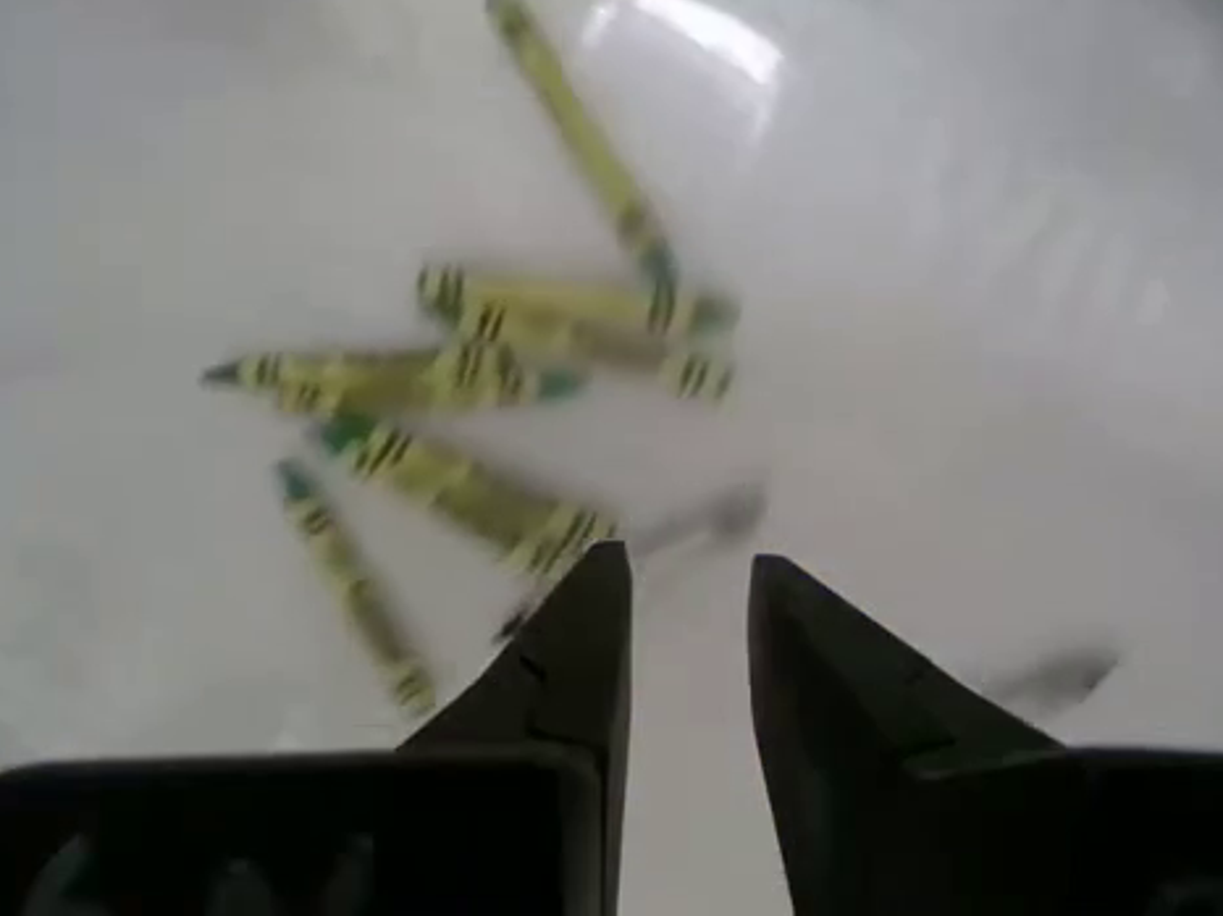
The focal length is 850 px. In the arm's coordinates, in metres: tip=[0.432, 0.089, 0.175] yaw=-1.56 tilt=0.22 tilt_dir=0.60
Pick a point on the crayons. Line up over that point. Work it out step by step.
Crayons: pixel (502, 376)
Spot straight below the gripper: (707, 421)
Error right in the picture: about -0.061 m
Error up in the picture: about 0.014 m
Picture right, in the arm's axes = (cos(yaw), sin(yaw)) = (cos(-1.56), sin(-1.56)) = (0.011, -1.000)
Picture up, in the arm's axes = (-sin(yaw), cos(yaw)) = (1.000, 0.011)
Move = error right * picture right + error up * picture up = -0.061 * (0.011, -1.000) + 0.014 * (1.000, 0.011) = (0.013, 0.061) m
Target = tip + move = (0.432, 0.089) + (0.013, 0.061) = (0.445, 0.150) m
Length of the move = sqrt(0.013^2 + 0.061^2) = 0.062 m
Lined up before the move (within 0.02 m)? 0.062 >= 0.02, so no
